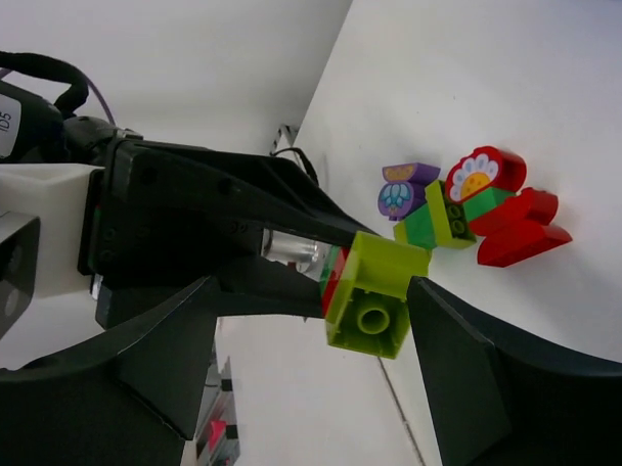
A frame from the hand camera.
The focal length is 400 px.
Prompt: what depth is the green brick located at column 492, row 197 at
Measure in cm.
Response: 32.5

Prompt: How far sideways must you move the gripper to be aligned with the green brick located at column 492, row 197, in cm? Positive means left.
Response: -14.3

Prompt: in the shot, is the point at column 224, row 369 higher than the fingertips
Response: no

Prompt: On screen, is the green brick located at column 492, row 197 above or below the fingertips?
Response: above

